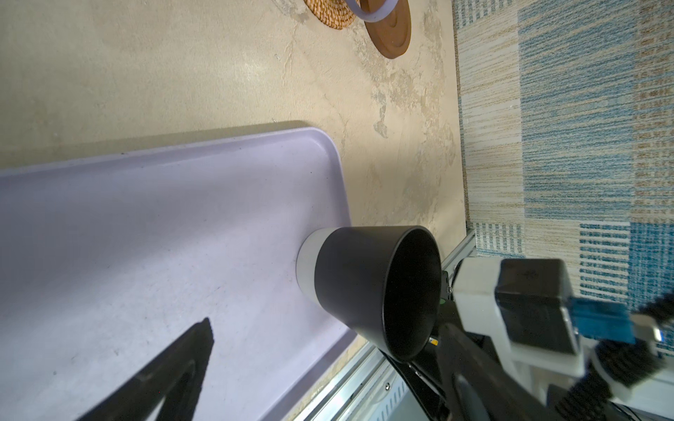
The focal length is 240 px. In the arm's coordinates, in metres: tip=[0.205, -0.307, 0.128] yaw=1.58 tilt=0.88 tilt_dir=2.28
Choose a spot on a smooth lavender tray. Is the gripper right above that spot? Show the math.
Smooth lavender tray: pixel (146, 218)
Spot straight below the gripper: (218, 283)
Error right in the image ≈ -0.045 m
Error up in the image ≈ 0.045 m
Image right, in the arm's axes = (cos(yaw), sin(yaw)) = (cos(1.58), sin(1.58)) = (-0.009, 1.000)
Image up, in the arm's axes = (-sin(yaw), cos(yaw)) = (-1.000, -0.009)
Move = error right × image right + error up × image up = -0.045 × (-0.009, 1.000) + 0.045 × (-1.000, -0.009) = (-0.045, -0.045) m
New position = tip + move = (0.205, -0.307) + (-0.045, -0.045) = (0.160, -0.352) m
Length of the move = √((-0.045)² + (-0.045)²) = 0.064 m
Lined up (within 0.02 m)? 0.064 ≥ 0.02, so no
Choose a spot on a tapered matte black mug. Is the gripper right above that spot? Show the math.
Tapered matte black mug: pixel (350, 285)
Spot straight below the gripper: (218, 283)
Error right in the image ≈ 0.064 m
Error up in the image ≈ 0.000 m
Image right, in the arm's axes = (cos(yaw), sin(yaw)) = (cos(1.58), sin(1.58)) = (-0.009, 1.000)
Image up, in the arm's axes = (-sin(yaw), cos(yaw)) = (-1.000, -0.009)
Move = error right × image right + error up × image up = 0.064 × (-0.009, 1.000) + 0.000 × (-1.000, -0.009) = (-0.001, 0.064) m
New position = tip + move = (0.205, -0.307) + (-0.001, 0.064) = (0.204, -0.243) m
Length of the move = √((-0.001)² + 0.064²) = 0.064 m
Lined up (within 0.02 m)? 0.064 ≥ 0.02, so no
